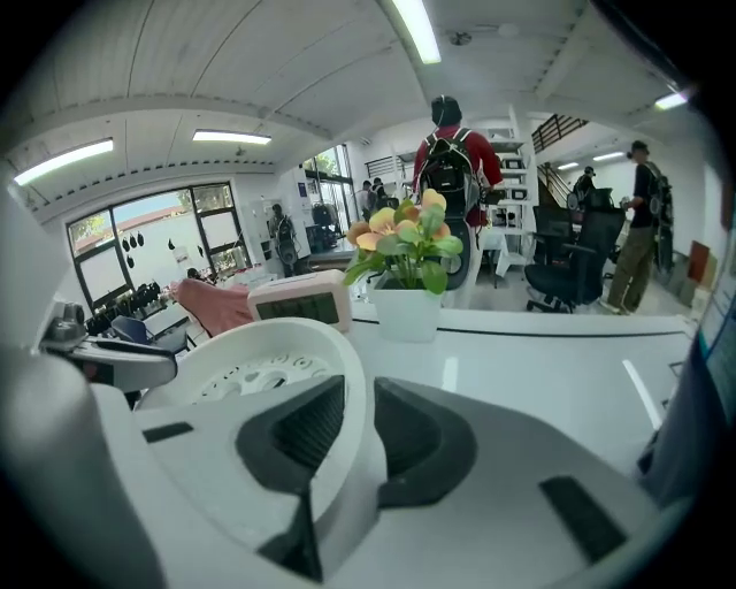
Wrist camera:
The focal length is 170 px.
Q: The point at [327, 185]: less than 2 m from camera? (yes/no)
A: No
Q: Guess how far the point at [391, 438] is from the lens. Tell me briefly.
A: Around 0.08 m.
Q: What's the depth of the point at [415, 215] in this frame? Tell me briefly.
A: Depth: 0.16 m.
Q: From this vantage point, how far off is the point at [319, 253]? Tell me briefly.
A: Its depth is about 4.30 m.
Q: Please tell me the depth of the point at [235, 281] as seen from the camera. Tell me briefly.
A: Roughly 3.20 m.
